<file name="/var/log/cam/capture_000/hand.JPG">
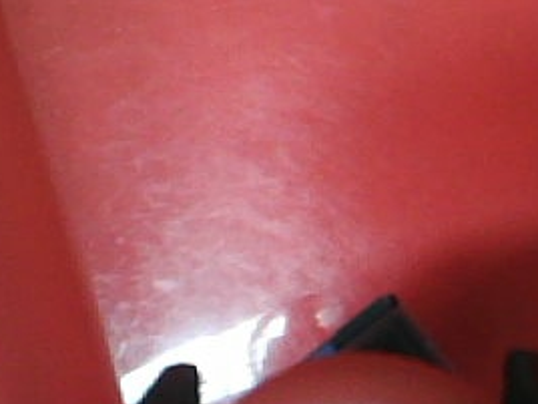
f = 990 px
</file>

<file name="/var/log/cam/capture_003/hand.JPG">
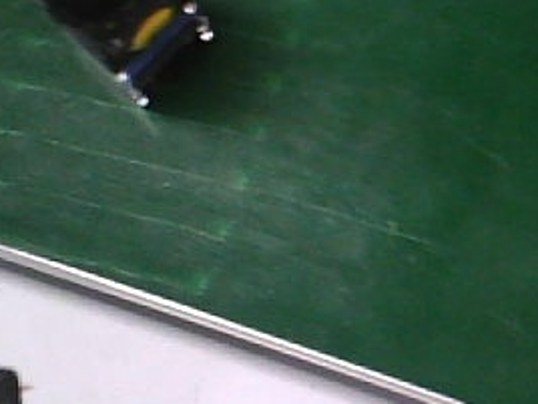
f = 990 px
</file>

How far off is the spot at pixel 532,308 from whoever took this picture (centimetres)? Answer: 24.4
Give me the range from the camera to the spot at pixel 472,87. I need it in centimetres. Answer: 26.4
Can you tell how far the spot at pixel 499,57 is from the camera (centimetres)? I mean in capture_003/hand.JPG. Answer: 26.5
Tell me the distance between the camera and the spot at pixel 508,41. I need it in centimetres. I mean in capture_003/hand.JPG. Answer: 26.6
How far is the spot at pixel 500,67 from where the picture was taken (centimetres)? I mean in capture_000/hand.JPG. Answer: 18.7
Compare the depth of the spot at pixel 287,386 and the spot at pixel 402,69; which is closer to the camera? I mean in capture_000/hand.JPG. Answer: spot at pixel 287,386
